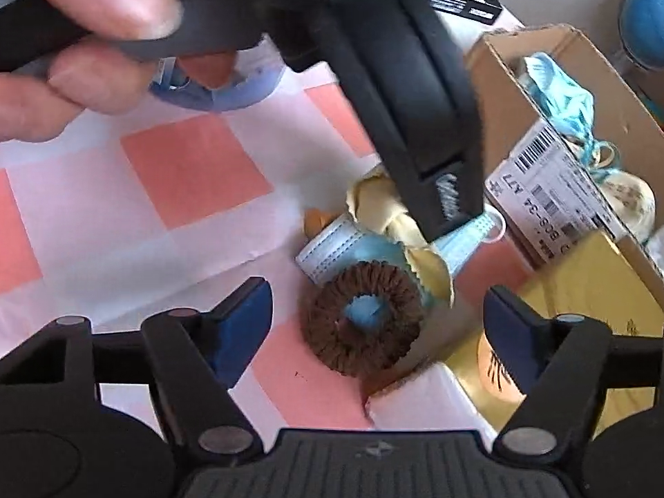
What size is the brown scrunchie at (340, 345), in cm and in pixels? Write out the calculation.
Actual size ≈ 4.1 cm
Edges: (333, 278), (398, 359)
Apparent size = √((398 - 333)² + (359 - 278)²) = 104 px
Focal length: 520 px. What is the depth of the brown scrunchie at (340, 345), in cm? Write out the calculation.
Distance from the camera = focal length × actual size / apparent size = 520 × 4.1 / 104 = 20.5 cm
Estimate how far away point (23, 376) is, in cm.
6.3
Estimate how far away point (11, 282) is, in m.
0.153
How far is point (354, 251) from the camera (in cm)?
21.3
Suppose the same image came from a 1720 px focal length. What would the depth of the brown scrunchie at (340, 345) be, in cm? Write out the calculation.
Distance from the camera = focal length × actual size / apparent size = 1720 × 4.1 / 104 = 67.8 cm
